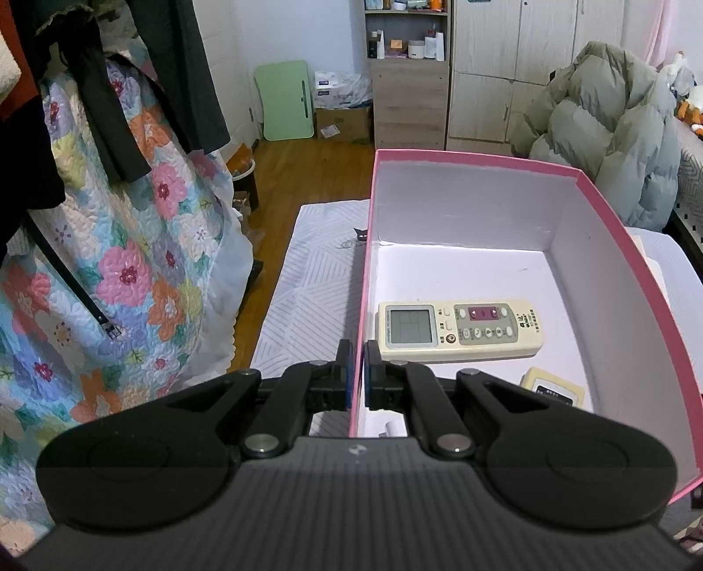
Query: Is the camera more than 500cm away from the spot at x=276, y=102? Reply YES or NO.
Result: NO
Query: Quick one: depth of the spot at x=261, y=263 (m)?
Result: 1.282m
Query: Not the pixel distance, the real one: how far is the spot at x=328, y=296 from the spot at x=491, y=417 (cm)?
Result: 24.0cm
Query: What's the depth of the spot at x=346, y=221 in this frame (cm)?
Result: 37.1cm
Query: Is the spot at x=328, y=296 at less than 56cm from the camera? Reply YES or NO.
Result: YES
